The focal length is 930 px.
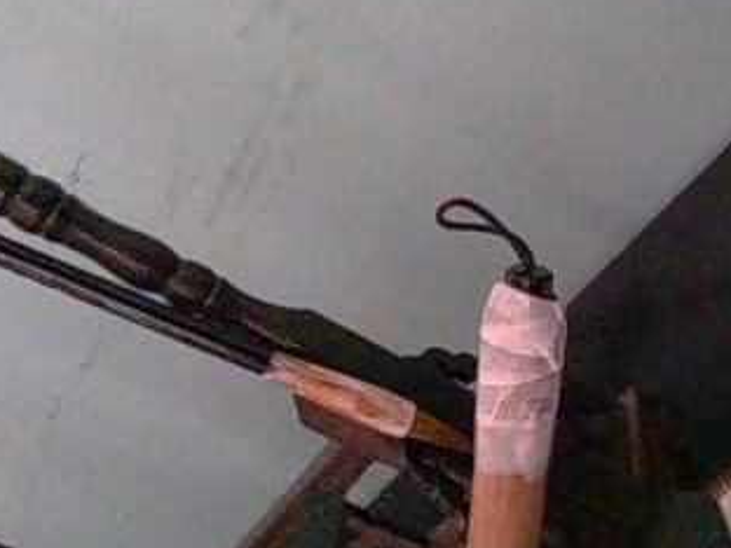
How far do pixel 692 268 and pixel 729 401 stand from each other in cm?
6.9

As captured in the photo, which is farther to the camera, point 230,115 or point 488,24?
point 230,115

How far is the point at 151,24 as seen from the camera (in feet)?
1.212

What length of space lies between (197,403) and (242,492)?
77 millimetres

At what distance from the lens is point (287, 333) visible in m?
0.232

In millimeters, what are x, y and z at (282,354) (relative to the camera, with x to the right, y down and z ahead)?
(-20, 19, 229)

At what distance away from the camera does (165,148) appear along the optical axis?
40.7cm

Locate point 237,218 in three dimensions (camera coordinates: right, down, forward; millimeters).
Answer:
(-57, -25, 426)

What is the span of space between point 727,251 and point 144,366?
311 millimetres

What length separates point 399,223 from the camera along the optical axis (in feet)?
1.353

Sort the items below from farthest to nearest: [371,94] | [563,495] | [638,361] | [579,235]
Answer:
[579,235] > [371,94] > [638,361] > [563,495]

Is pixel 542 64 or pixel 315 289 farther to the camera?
pixel 315 289

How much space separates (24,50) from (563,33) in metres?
0.217

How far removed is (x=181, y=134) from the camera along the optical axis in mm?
401

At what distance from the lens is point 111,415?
0.533 metres

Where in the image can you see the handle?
(511, 441)

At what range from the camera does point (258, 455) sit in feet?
1.767

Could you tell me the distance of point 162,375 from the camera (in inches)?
19.88
